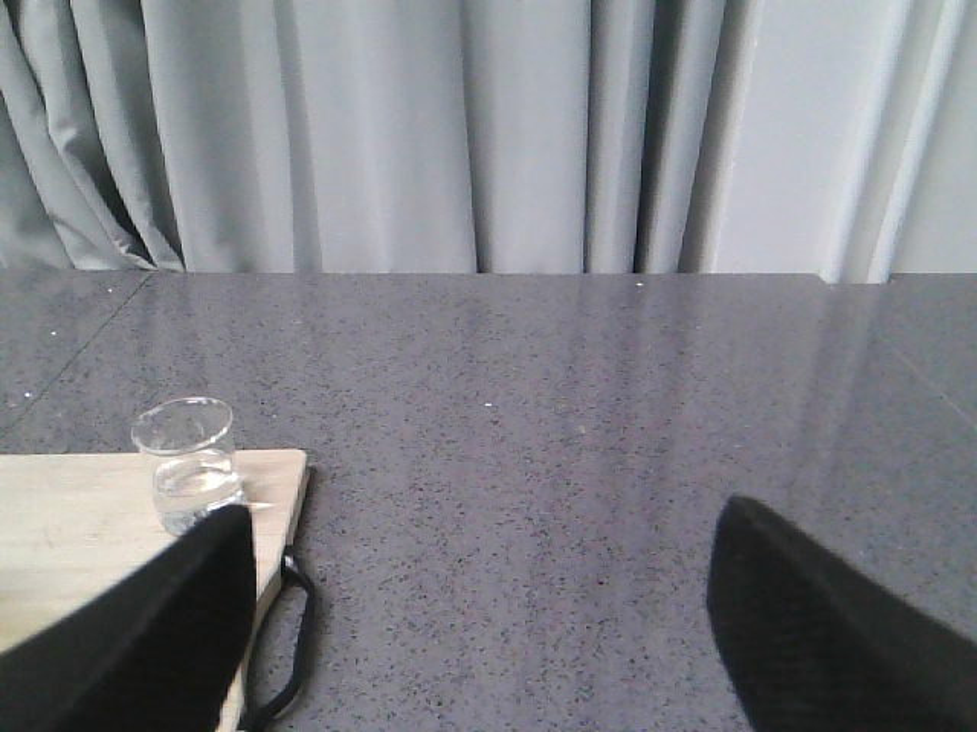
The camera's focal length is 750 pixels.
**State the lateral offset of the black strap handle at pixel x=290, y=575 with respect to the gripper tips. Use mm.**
25 millimeters to the left

